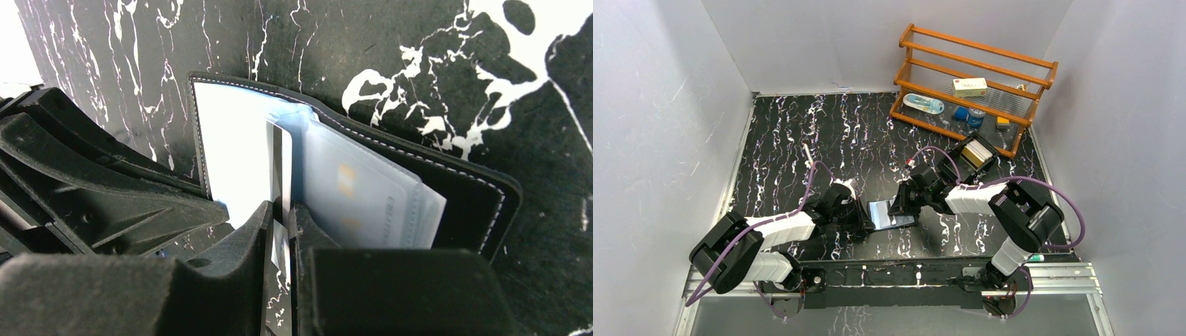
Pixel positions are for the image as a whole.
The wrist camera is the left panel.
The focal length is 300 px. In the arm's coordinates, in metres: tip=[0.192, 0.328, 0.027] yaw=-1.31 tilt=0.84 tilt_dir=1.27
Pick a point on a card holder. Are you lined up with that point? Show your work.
Card holder: pixel (474, 189)
Where the gripper would land if lowered straight down: (282, 206)
Offset right in the picture ~ 0.077 m
Offset up in the picture ~ 0.036 m
Picture right, in the arm's axes = (cos(yaw), sin(yaw)) = (cos(-1.31), sin(-1.31)) = (0.258, -0.966)
Picture up, in the arm's axes = (-sin(yaw), cos(yaw)) = (0.966, 0.258)
Move = offset right * picture right + offset up * picture up = 0.077 * (0.258, -0.966) + 0.036 * (0.966, 0.258) = (0.055, -0.065) m
Goal = tip + move = (0.192, 0.328) + (0.055, -0.065) = (0.247, 0.263) m
Length of the move = sqrt(0.055**2 + (-0.065)**2) = 0.085 m
Lined up (within 0.02 m)? 0.085 >= 0.02, so no
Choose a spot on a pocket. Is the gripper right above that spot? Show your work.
Pocket: pixel (364, 196)
Where the gripper would land if lowered straight down: (282, 206)
Offset right in the picture ~ 0.042 m
Offset up in the picture ~ 0.022 m
Picture right, in the arm's axes = (cos(yaw), sin(yaw)) = (cos(-1.31), sin(-1.31)) = (0.258, -0.966)
Picture up, in the arm's axes = (-sin(yaw), cos(yaw)) = (0.966, 0.258)
Move = offset right * picture right + offset up * picture up = 0.042 * (0.258, -0.966) + 0.022 * (0.966, 0.258) = (0.032, -0.035) m
Goal = tip + move = (0.192, 0.328) + (0.032, -0.035) = (0.224, 0.293) m
Length of the move = sqrt(0.032**2 + (-0.035)**2) = 0.047 m
Lined up (within 0.02 m)? 0.047 >= 0.02, so no
